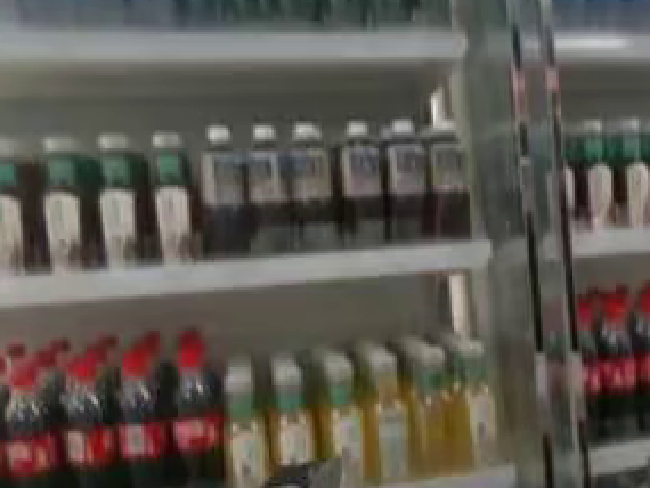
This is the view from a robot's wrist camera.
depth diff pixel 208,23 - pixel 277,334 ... -18.7 centimetres.
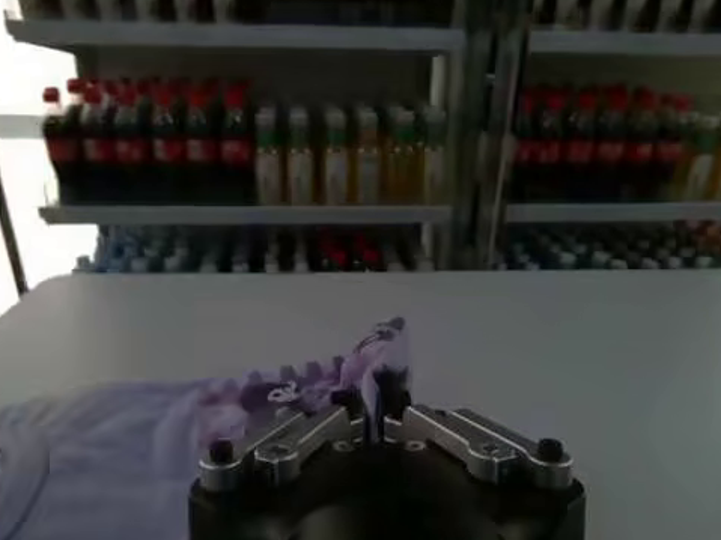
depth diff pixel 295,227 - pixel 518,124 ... 22.5 centimetres.
